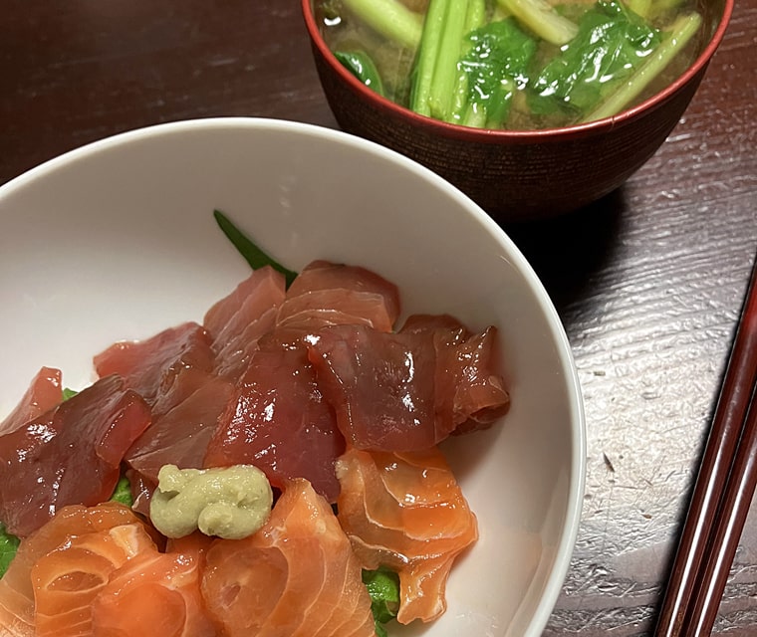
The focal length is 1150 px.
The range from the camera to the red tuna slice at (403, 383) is 30 cm.
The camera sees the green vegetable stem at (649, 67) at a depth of 33 cm.
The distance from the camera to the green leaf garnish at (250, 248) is 33 cm.
